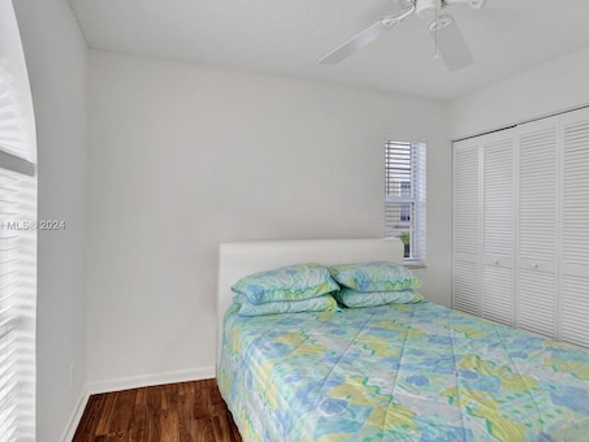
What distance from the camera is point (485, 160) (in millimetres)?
3486

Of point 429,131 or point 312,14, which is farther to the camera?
point 429,131

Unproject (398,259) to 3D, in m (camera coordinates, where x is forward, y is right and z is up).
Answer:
(3.38, 0.93, -0.34)

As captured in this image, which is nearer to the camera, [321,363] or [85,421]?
[321,363]

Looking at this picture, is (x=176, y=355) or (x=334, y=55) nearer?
(x=334, y=55)

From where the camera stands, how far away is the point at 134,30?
8.35ft

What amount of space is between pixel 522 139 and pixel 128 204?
125 inches

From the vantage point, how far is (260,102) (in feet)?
10.6

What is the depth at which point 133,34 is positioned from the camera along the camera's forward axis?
2.60 meters

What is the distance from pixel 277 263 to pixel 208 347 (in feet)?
2.93

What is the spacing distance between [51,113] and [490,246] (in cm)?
339

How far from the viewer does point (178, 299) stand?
9.91 feet

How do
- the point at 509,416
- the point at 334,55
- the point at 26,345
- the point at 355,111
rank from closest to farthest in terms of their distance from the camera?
the point at 509,416, the point at 26,345, the point at 334,55, the point at 355,111

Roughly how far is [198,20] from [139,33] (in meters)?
0.46

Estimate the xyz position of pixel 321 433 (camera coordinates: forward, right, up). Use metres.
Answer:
(1.17, 0.09, -0.65)

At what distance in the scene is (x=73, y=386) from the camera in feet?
7.72

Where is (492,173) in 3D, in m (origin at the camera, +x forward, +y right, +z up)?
(3.42, 1.80, 0.43)

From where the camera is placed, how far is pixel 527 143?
121 inches

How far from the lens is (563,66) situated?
275 centimetres

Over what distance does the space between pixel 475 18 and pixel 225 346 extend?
257 centimetres

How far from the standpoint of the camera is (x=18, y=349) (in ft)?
5.25

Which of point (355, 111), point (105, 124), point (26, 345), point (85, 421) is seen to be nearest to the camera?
point (26, 345)

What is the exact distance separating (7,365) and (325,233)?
7.89ft
